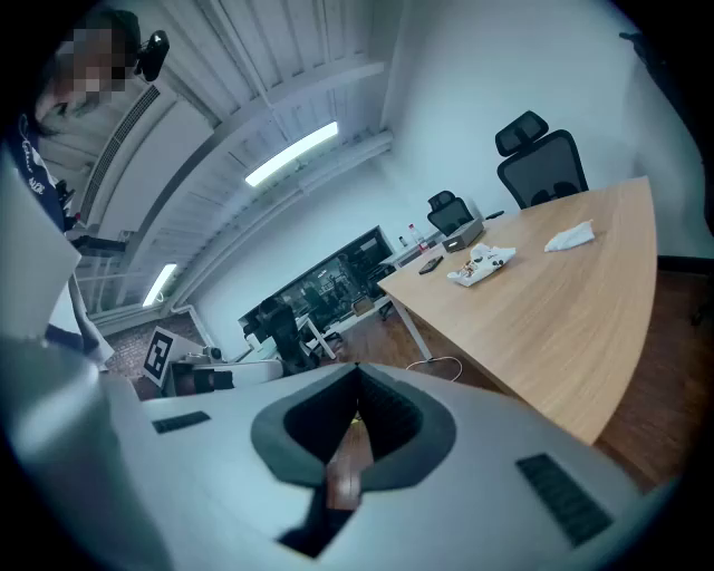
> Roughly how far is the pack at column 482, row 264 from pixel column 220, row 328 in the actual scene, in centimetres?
479.5cm
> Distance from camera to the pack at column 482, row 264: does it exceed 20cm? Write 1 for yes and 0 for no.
1
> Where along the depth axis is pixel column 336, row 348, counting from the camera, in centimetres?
258.4cm
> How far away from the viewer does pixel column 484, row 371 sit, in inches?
6.8in
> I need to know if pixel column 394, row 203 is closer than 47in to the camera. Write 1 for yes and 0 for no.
0
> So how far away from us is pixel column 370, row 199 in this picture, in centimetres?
297.1cm
